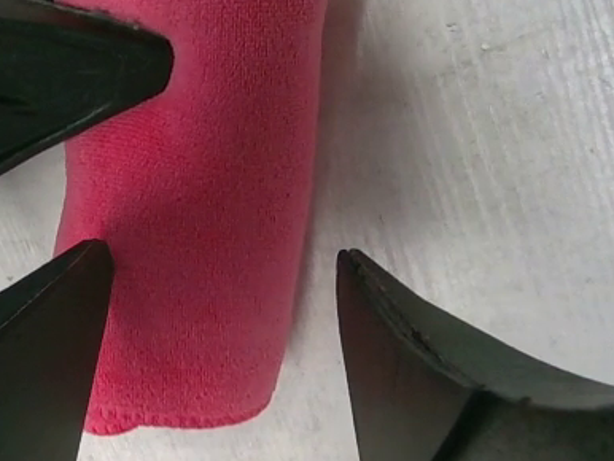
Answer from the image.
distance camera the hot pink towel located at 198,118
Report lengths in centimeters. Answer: The hot pink towel located at 198,118 sits about 14.8 centimeters away.
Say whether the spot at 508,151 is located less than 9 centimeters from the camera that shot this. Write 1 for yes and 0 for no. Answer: 0
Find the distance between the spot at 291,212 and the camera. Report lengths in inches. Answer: I'd estimate 6.7 inches.
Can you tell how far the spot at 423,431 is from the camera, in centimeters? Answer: 8.1 centimeters.
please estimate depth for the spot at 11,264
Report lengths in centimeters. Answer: The spot at 11,264 sits about 23.4 centimeters away.
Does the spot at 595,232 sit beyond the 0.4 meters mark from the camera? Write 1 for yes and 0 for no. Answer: 0
